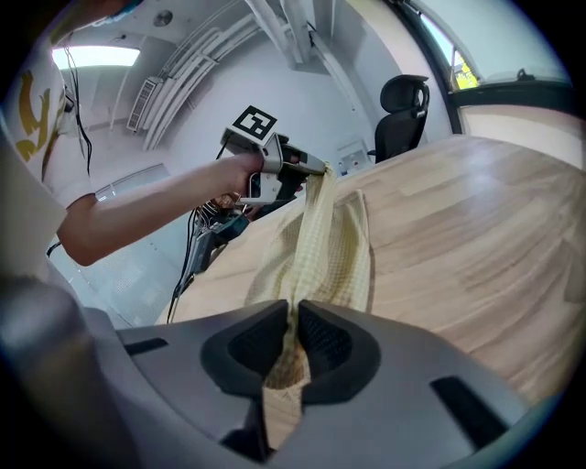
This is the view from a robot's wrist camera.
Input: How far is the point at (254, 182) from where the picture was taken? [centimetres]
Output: ~21.8 centimetres
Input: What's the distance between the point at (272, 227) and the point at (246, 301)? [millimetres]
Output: ~296 millimetres
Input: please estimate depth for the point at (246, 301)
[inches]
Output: ~8.8 inches
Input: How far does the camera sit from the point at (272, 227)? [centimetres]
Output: ~48.4 centimetres
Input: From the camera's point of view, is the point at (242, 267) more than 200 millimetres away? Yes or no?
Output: yes
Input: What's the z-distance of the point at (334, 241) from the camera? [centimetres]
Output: ~22.3 centimetres
